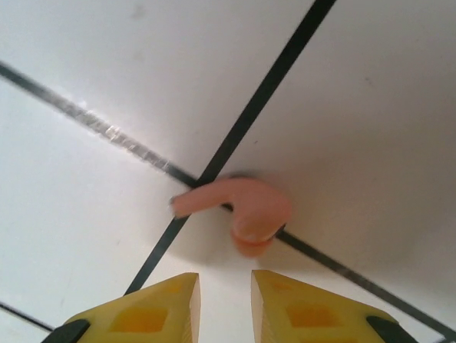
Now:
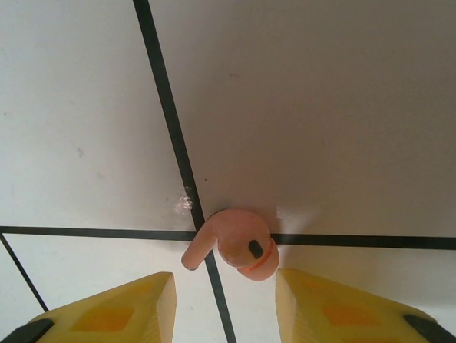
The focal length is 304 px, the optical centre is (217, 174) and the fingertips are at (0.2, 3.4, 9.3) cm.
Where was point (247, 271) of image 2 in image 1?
[243, 245]
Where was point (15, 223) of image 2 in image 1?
out of view
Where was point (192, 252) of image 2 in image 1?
[188, 201]
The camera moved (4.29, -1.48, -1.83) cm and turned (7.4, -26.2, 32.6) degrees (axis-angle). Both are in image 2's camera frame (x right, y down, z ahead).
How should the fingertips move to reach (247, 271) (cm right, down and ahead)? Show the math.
Same point in image 1: (243, 245)
Lens distortion: small
With the camera's turn undone = (243, 245) rotated by (-7.4, 26.2, -32.6) degrees = (455, 228)
Disparity in x = 455 - 247 = 208 px
Pixels from centre = 455 - 217 = 238 px
Depth = (focal length * move right - pixels from centre * move ahead) / disparity = (304 * 4.29 - 238 * (-1.83)) / 208 = (1304.16 - (-435.54)) / 208 = 1739.7 / 208 = 8.4 cm
Right of the camera = (x - centre x) * depth / focal length = (247 - 217) * 8.4 / 304 = 0.8 cm
Down from the camera = (y - centre y) * depth / focal length = (271 - 174) * 8.4 / 304 = 2.7 cm
From the fingertips = (right, down, depth) - fingertips = (0.8, 2.7, 8.4) - (0.2, 3.4, 9.3) = (0.6, -0.7, -0.9) cm
Would the fingertips close on that exact spot? maybe
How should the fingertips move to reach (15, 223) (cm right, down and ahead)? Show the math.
Same point in image 1: out of view, so can't triangulate
Estimated depth: about 12.7 cm
Right of the camera = (x - centre x) * depth / focal length = (15 - 217) * 12.7 / 304 = -8.4 cm
Down from the camera = (y - centre y) * depth / focal length = (223 - 174) * 12.7 / 304 = 2.0 cm
From the fingertips = (right, down, depth) - fingertips = (-8.4, 2.0, 12.7) - (0.2, 3.4, 9.3) = (-8.6, -1.4, 3.4) cm
Would the fingertips close on that exact spot? no
